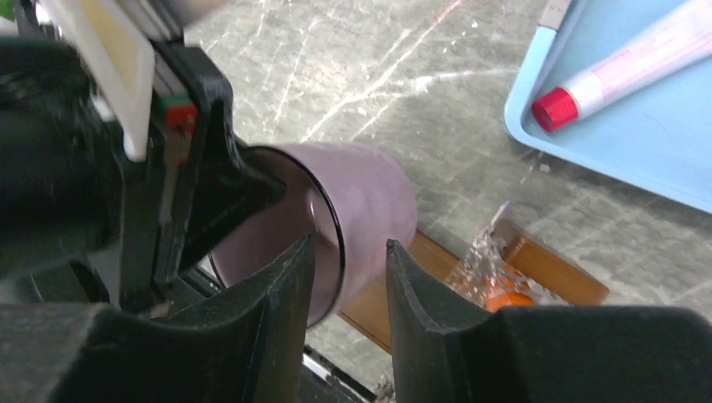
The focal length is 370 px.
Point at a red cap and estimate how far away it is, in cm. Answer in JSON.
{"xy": [555, 109], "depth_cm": 25.7}
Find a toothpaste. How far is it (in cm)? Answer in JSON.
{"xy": [673, 44], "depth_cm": 24.4}
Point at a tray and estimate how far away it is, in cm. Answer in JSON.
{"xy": [641, 142], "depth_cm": 26.9}
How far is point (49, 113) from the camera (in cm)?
9.7
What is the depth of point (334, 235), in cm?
21.7
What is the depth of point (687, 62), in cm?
24.9
